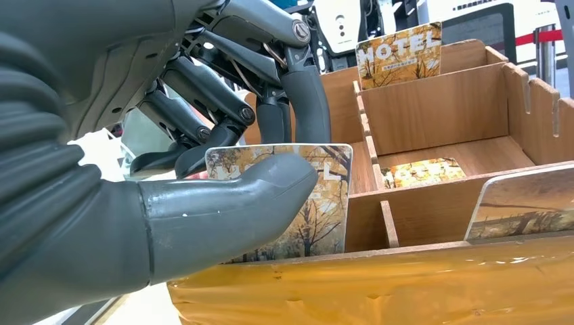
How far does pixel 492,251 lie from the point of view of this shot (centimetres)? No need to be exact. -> 9 centimetres
